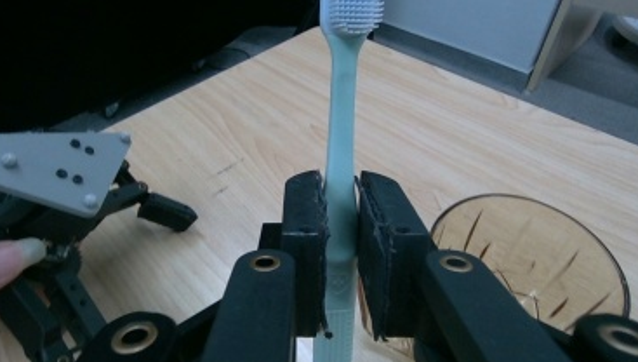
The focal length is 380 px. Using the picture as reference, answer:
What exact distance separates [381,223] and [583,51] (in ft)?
6.50

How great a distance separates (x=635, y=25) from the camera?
1539 mm

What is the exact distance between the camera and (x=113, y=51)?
1.21m

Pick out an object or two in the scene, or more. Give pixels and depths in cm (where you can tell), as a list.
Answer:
- amber glass cup (539, 258)
- toothbrush (341, 134): 10.2 cm

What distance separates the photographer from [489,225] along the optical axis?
0.657ft

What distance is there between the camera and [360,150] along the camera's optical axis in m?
0.36

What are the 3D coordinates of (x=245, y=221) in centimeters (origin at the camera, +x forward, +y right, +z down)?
(30.2, -5.9, 3.3)

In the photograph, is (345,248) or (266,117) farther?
(266,117)

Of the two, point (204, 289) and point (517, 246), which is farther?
point (204, 289)

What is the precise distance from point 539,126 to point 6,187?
418 mm

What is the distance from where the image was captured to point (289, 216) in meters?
0.08

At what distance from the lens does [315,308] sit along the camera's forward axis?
0.08 m

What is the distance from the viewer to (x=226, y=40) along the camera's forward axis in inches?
60.95

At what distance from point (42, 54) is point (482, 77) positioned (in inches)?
58.81

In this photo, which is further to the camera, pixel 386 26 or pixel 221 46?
pixel 386 26

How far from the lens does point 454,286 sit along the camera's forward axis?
0.213ft

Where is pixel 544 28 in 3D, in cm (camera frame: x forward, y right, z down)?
(128.4, 75.8, -51.2)

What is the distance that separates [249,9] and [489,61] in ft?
3.18
